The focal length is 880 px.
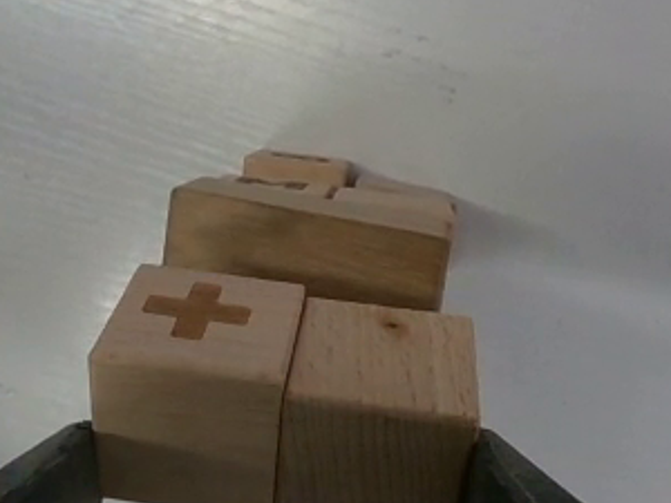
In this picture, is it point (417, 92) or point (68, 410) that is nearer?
point (417, 92)

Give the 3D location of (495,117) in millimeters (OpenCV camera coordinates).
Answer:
(49, -41, 279)

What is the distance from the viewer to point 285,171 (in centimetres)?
25.3

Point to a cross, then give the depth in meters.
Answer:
(195, 385), 0.130 meters

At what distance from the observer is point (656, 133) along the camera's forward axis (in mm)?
277

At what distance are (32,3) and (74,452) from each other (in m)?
0.195

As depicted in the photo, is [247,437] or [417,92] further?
[417,92]

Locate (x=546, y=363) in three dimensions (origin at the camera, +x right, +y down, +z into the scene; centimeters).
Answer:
(7.0, 3.7, 29.2)

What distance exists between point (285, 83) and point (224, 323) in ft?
0.507

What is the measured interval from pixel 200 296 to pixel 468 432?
0.049 meters

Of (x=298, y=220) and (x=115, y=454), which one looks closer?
(x=115, y=454)

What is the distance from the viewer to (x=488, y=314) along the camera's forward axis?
291 mm

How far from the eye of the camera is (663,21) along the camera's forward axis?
0.889 feet

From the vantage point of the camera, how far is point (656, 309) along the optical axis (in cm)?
28.7

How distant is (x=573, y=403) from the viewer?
0.294m

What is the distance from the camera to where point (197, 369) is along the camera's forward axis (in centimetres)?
12.9

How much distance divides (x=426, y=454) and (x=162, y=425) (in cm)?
4.1

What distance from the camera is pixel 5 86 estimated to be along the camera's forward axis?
287mm
